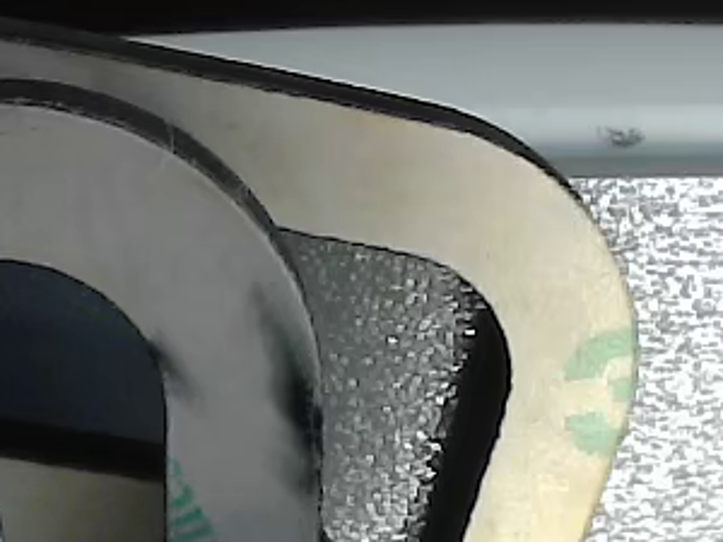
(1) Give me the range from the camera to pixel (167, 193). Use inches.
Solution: That's 4.3 in.
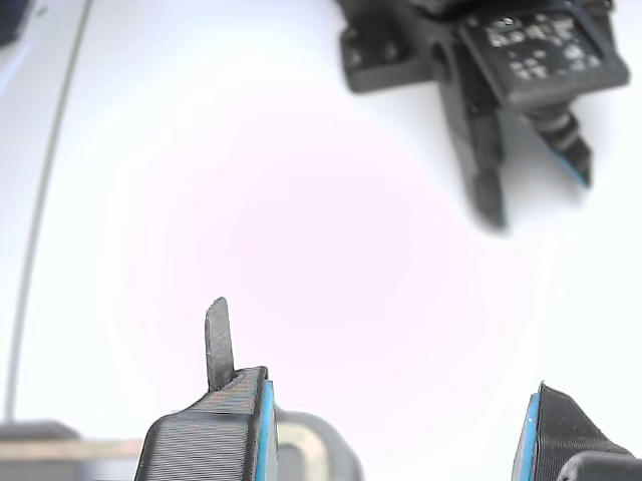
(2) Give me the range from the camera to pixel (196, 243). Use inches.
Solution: That's 18.1 in.
